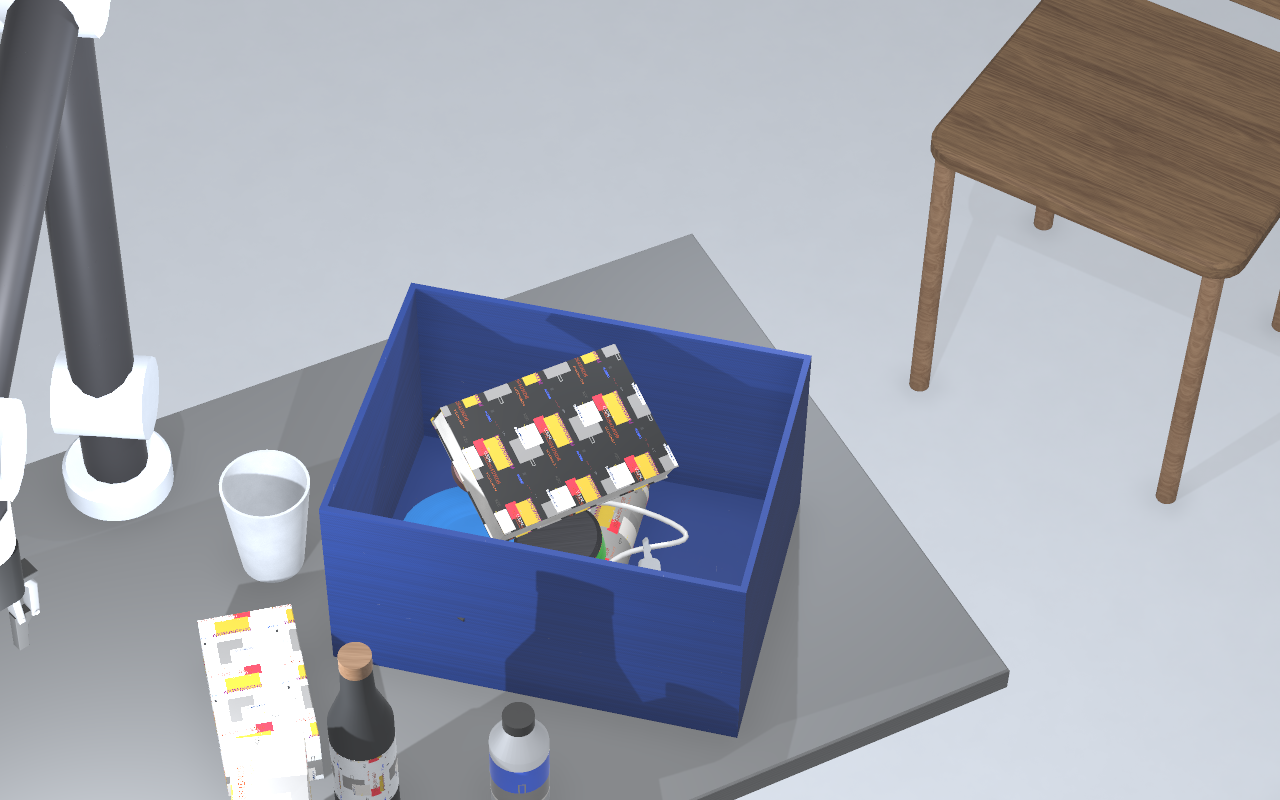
I'm curious how wide the book located at 554,443 is.
Approx. 0.14 m.
I'm curious how wide the cup located at 267,512 is.
Approx. 0.08 m.
If you measured straight from the book located at 554,443 to the box located at 258,680 with a ruler, what would you get?
Approx. 0.35 m.
How big is the cup located at 267,512 along its longest side?
Approx. 0.13 m.
